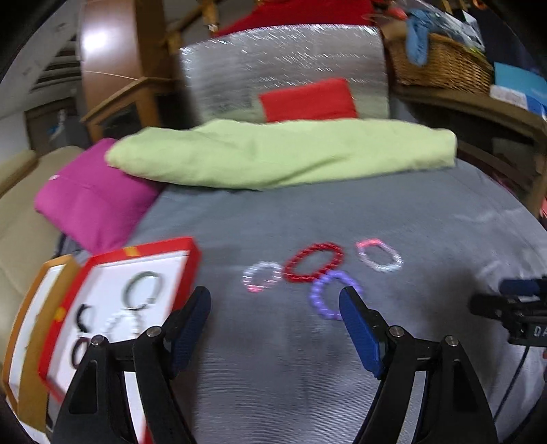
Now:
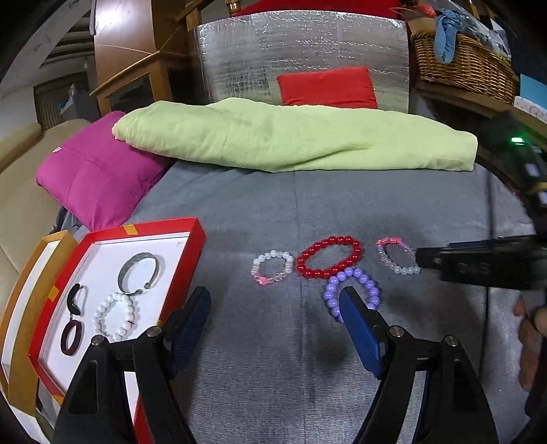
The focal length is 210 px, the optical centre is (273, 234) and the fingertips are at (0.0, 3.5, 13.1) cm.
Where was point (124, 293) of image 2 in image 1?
[129, 309]
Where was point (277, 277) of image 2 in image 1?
[267, 284]
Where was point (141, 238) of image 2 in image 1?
[141, 258]
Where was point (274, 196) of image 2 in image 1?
[262, 212]
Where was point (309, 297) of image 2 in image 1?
[298, 300]
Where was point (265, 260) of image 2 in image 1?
[254, 270]
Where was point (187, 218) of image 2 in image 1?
[183, 238]
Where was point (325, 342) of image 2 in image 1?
[316, 341]
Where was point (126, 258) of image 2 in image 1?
[128, 277]
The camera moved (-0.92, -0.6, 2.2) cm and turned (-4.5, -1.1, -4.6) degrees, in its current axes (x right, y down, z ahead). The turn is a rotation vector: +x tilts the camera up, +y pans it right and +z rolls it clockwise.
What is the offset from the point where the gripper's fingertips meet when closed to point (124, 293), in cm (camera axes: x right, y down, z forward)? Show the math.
Same point in image 1: (129, 309)
Lens distortion: too large to triangulate
Estimated depth ≈ 19.1 cm
Right of the camera ≈ -17.1 cm
Down from the camera ≈ 6.8 cm
From the fingertips = (right, down, depth) - fingertips = (-17.1, 6.8, 19.1) - (0.0, 3.5, 13.1) = (-17.1, 3.3, 6.0) cm
Between the fingers? no
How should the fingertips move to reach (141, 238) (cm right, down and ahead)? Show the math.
Same point in image 1: (141, 258)
Lens distortion: too large to triangulate
Estimated depth ≈ 26.1 cm
Right of the camera ≈ -19.0 cm
Down from the camera ≈ 0.5 cm
From the fingertips = (right, down, depth) - fingertips = (-19.0, 0.5, 26.1) - (0.0, 3.5, 13.1) = (-19.0, -3.0, 13.0) cm
Between the fingers? no
